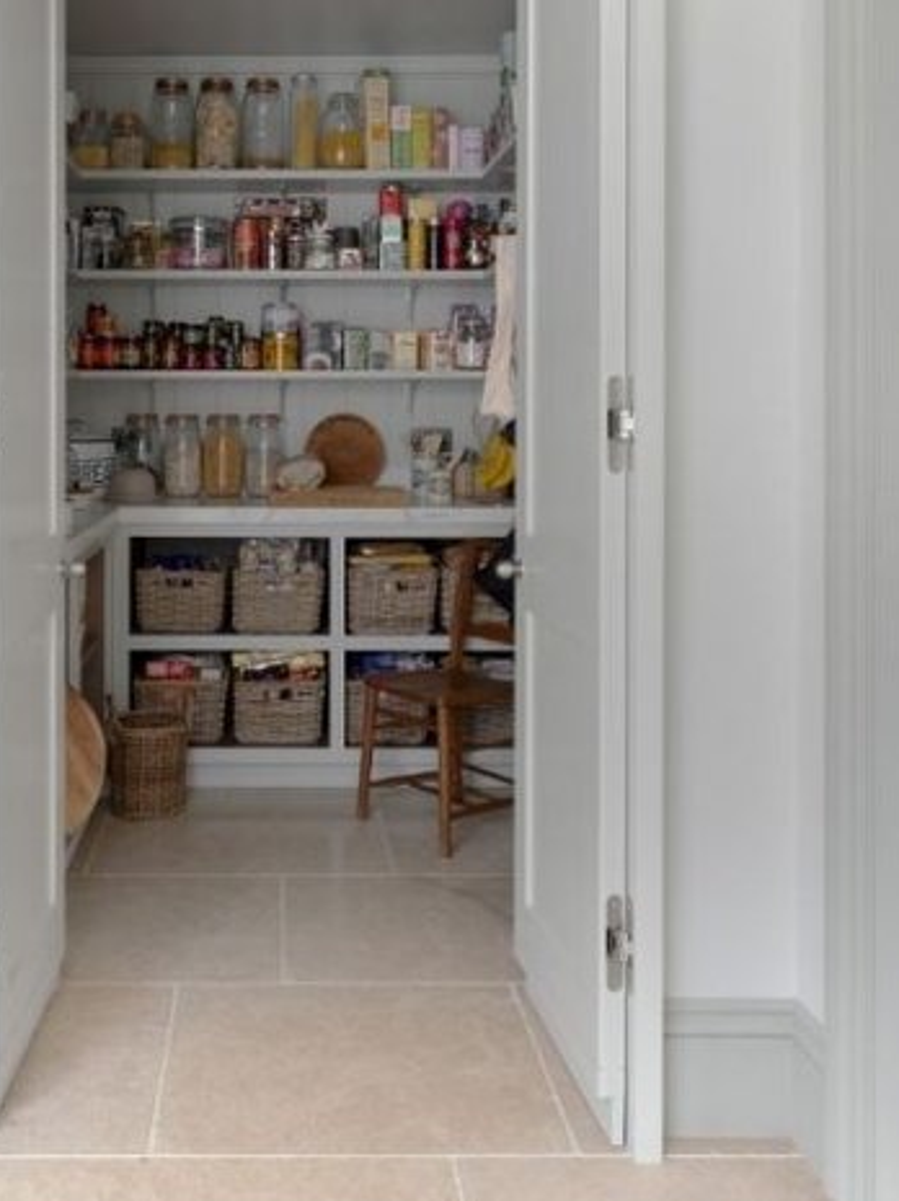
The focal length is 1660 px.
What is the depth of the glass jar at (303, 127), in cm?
544.1
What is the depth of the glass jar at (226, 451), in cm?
556.2
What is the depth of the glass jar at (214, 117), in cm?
542.2
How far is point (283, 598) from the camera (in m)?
5.121
